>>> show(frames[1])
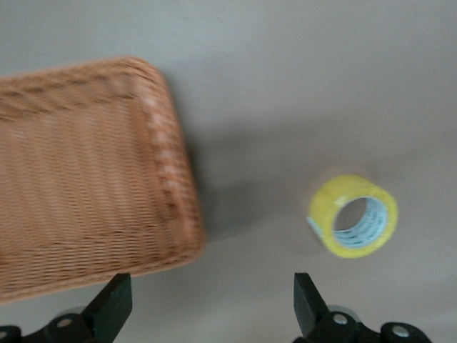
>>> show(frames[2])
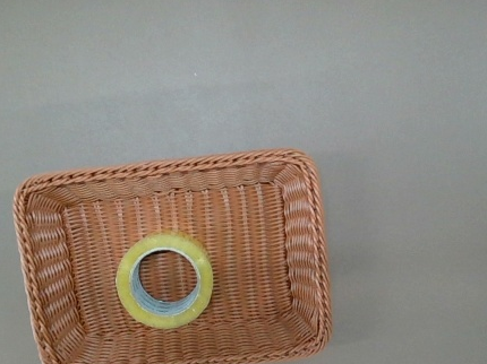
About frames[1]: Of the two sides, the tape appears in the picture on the right.
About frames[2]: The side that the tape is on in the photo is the left.
